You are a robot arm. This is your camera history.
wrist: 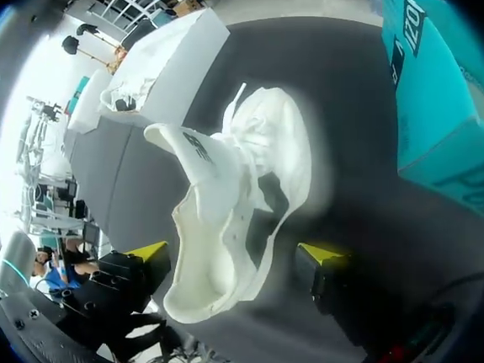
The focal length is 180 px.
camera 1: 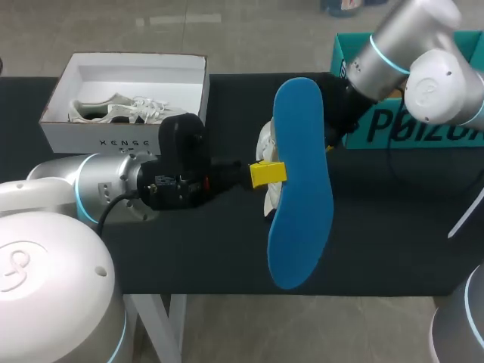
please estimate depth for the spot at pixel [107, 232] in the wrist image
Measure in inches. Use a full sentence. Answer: The picture puts the spot at pixel [107, 232] in the wrist image at a depth of 16.5 inches.
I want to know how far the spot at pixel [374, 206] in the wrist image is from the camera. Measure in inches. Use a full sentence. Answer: The camera depth at the spot at pixel [374, 206] in the wrist image is 6.6 inches.
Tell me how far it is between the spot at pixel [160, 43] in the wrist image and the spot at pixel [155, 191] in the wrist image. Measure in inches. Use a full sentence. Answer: A straight line from the spot at pixel [160, 43] in the wrist image to the spot at pixel [155, 191] in the wrist image would be 19.0 inches long.
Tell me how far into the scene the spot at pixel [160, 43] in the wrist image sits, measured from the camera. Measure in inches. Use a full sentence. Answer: The camera depth at the spot at pixel [160, 43] in the wrist image is 15.8 inches.
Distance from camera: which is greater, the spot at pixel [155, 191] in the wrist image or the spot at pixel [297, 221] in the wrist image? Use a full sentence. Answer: Between the spot at pixel [155, 191] in the wrist image and the spot at pixel [297, 221] in the wrist image, the object deeper in the scene is the spot at pixel [155, 191] in the wrist image.
